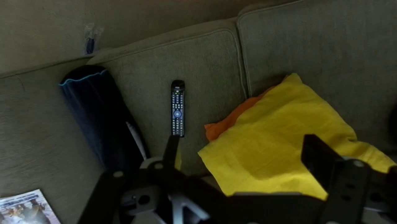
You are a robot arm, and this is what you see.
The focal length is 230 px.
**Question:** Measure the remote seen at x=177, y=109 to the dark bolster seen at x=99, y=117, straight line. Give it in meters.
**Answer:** About 0.26 m.

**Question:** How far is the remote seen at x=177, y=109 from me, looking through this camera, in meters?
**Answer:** About 0.82 m.

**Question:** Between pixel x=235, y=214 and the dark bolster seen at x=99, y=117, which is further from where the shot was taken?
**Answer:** The dark bolster seen at x=99, y=117.

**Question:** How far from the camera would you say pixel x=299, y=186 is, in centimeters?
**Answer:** About 53 cm.

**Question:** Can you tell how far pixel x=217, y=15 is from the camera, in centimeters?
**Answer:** About 113 cm.

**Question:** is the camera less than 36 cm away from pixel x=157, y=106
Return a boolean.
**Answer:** False

